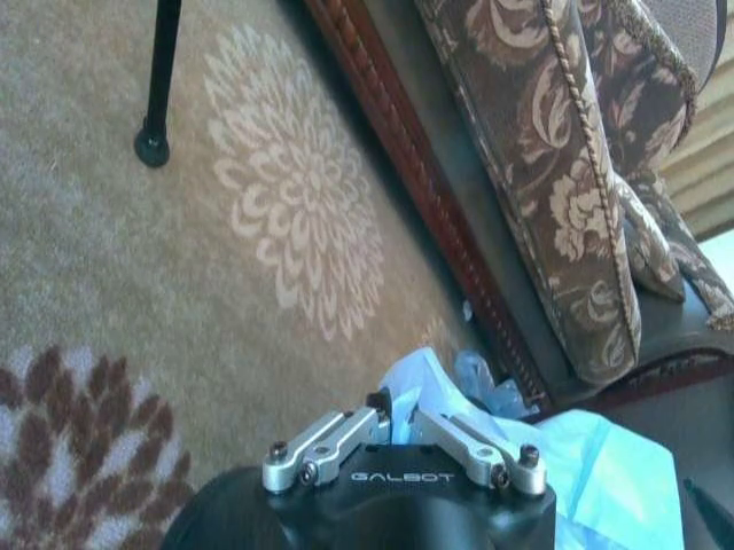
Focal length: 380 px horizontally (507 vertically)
Q1. Measure the surface at (x=341, y=384) to the surface at (x=217, y=105), straight line.
A1. 0.357 meters or so.

Q2. The surface at (x=697, y=114) vs the surface at (x=33, y=376): is the first one farther from the camera? Yes or no?
A2. Yes.

Q3. i need the depth for the surface at (x=217, y=105)
A3. The camera is 0.520 meters from the surface at (x=217, y=105).

